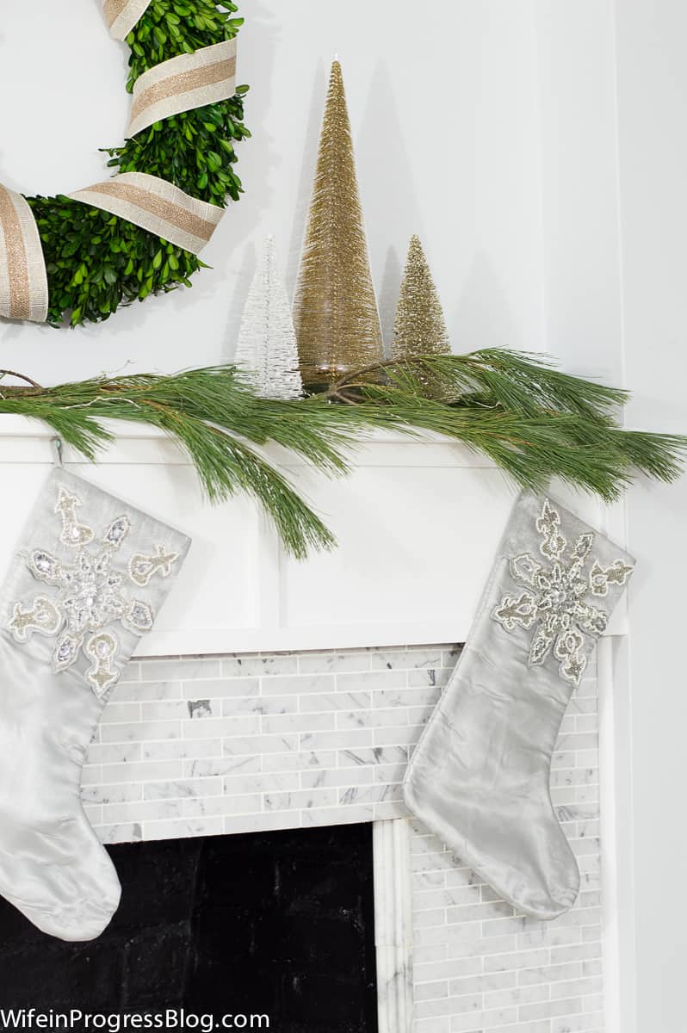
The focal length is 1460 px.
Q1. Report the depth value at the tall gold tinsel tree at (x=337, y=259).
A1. Around 1.73 m.

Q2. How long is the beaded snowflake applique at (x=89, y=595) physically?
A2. Around 0.20 m.

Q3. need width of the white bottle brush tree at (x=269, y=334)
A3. Around 0.06 m.

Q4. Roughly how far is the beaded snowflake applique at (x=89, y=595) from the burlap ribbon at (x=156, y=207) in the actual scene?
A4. Around 0.46 m.

